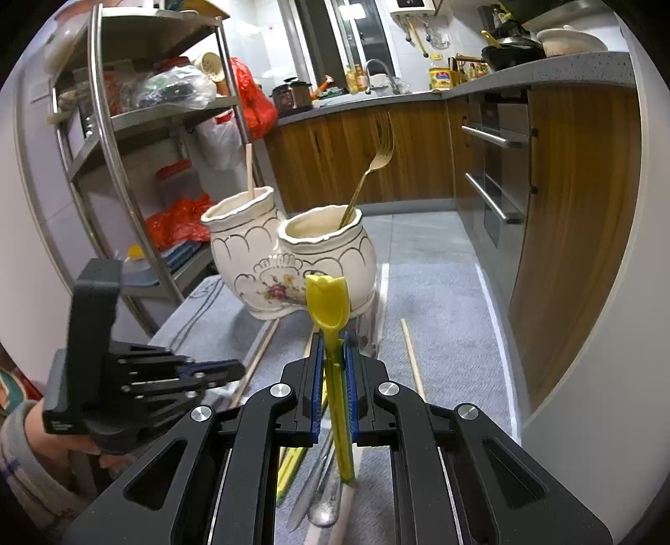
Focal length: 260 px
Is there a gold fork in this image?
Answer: yes
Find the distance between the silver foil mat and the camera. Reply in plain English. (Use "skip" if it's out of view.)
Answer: skip
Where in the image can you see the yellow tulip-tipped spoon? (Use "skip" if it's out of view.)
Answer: x=327, y=302
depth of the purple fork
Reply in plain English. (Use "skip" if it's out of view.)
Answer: skip
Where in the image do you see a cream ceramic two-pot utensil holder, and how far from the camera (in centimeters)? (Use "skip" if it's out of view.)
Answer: x=259, y=247, 23.7 centimetres
